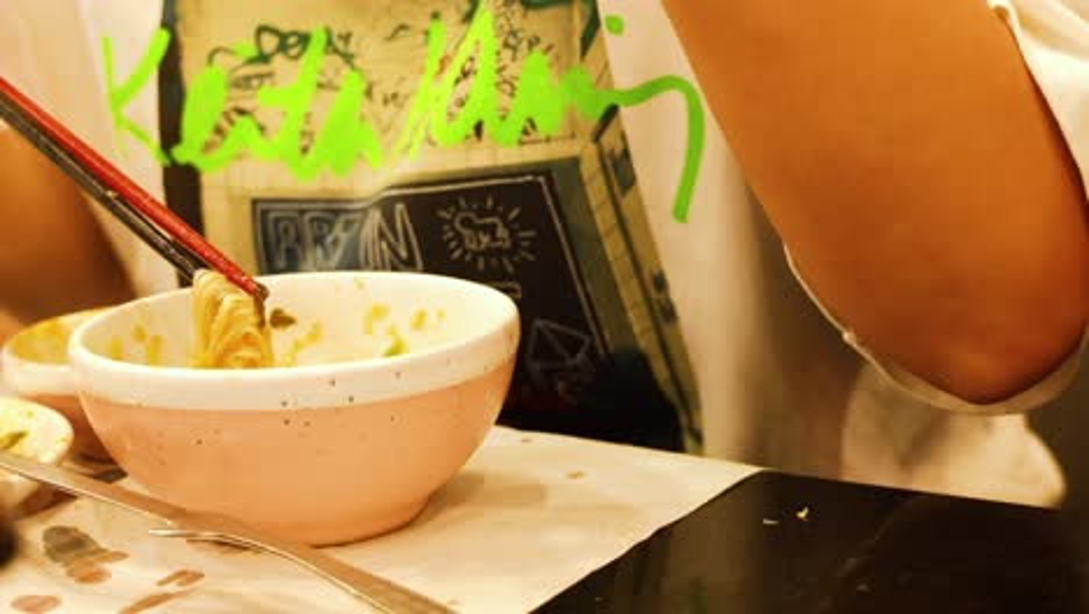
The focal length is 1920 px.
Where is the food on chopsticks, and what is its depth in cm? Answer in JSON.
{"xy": [229, 326], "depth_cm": 68.8}
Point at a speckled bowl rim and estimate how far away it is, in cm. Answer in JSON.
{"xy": [305, 375], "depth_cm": 62.1}
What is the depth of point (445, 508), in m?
0.701
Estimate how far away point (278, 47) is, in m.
0.881
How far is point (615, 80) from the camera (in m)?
0.795
